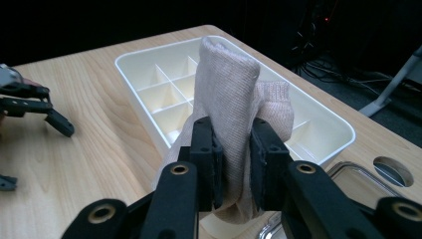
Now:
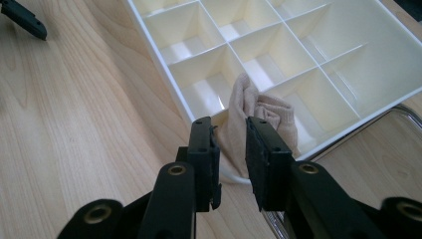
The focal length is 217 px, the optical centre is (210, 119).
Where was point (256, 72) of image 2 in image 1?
hidden
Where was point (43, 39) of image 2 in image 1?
[69, 136]
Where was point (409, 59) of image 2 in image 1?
[337, 127]
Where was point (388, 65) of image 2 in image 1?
[327, 133]
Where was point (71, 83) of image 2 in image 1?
[87, 168]
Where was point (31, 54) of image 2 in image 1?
[57, 148]
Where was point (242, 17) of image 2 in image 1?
hidden
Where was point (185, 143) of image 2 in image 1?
hidden
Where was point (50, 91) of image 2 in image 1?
[69, 176]
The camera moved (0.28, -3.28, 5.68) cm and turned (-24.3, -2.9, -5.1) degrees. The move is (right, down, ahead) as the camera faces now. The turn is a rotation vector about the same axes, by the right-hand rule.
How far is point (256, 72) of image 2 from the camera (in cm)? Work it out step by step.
Match in image 1: hidden, so can't triangulate
Depth ≈ 24.3 cm
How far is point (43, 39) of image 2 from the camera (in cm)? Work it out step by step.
Match in image 1: (69, 136)
Lens distortion: small
With the camera's turn undone = (69, 136) rotated by (24.3, 2.9, 5.1) degrees = (78, 29)
Shift in x = 78 - 43 = 35 px
Pixels from centre = 78 - 210 = -132 px
Depth = (focal length × move right - pixels from centre × move ahead) / shift = (217 × 0.28 - (-132) × 5.68) / 35 = (60.76 - (-749.76)) / 35 = 810.52 / 35 = 23.2 cm
